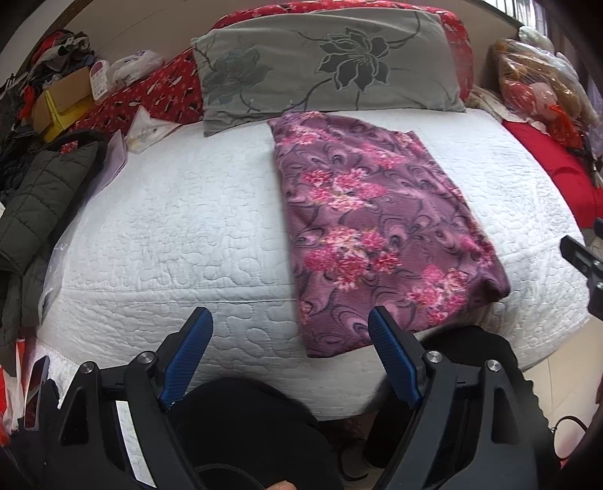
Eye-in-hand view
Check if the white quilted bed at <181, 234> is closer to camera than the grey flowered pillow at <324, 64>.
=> yes
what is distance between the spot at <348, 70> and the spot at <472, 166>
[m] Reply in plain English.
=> Going straight from the spot at <348, 70> to the spot at <472, 166> covers 0.30 meters.
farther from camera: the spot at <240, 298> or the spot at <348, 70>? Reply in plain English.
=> Depth comparison of the spot at <240, 298> and the spot at <348, 70>: the farther is the spot at <348, 70>.
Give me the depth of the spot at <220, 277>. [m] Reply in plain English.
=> The camera is separated from the spot at <220, 277> by 0.22 meters.
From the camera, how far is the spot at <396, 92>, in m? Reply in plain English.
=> In this image, the depth of the spot at <396, 92> is roughly 0.37 meters.
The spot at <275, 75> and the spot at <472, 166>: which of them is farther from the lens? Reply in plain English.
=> Checking the spot at <275, 75> against the spot at <472, 166>, the farther from the camera turns out to be the spot at <275, 75>.
